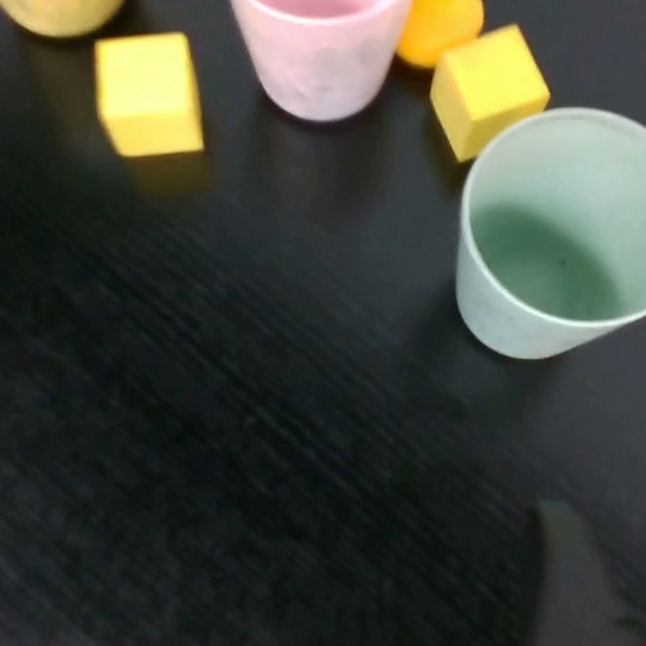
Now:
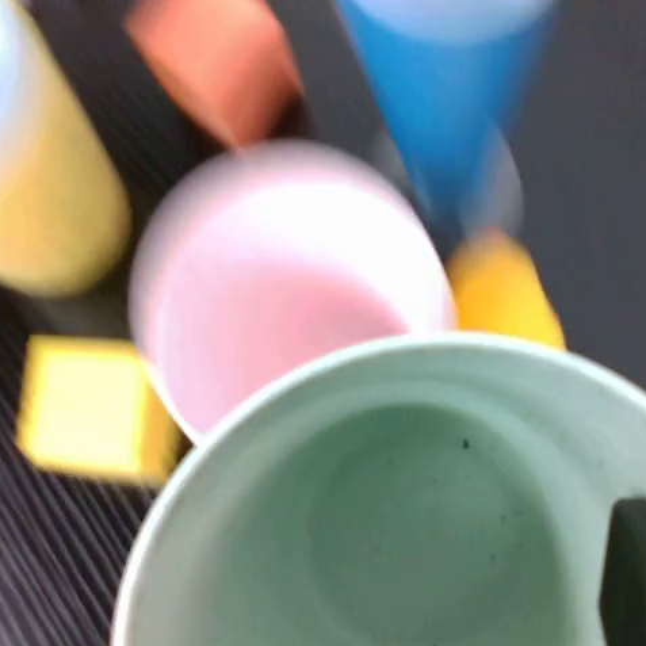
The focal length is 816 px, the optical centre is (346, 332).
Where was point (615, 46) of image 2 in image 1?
out of view
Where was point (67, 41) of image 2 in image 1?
out of view
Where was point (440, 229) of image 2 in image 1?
out of view
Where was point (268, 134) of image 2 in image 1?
out of view
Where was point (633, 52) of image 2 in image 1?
out of view
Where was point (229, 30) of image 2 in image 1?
out of view
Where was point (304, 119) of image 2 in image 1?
out of view
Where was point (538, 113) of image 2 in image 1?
out of view
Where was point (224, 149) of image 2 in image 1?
out of view
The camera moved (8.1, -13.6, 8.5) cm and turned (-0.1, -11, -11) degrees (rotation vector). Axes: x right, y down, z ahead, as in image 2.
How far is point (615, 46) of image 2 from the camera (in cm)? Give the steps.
Same point in image 1: out of view, so can't triangulate
Estimated depth ≈ 34.6 cm
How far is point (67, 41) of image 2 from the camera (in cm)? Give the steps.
Same point in image 1: out of view, so can't triangulate
Estimated depth ≈ 37.2 cm
